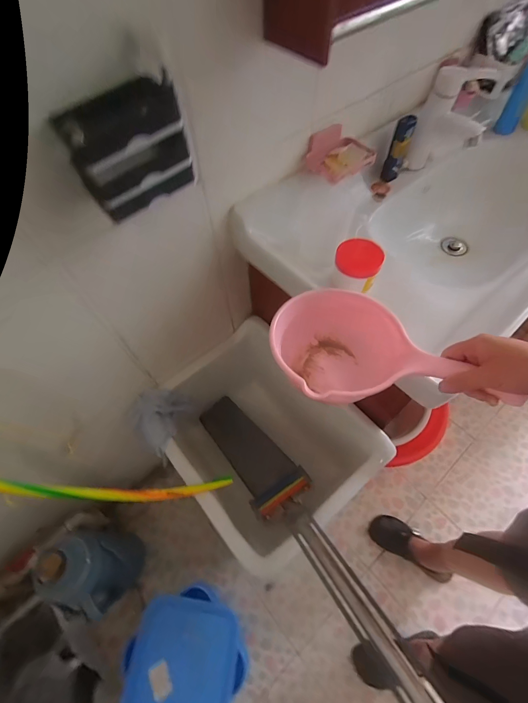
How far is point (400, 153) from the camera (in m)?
0.665
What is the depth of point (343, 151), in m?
0.586
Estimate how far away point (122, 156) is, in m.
0.343
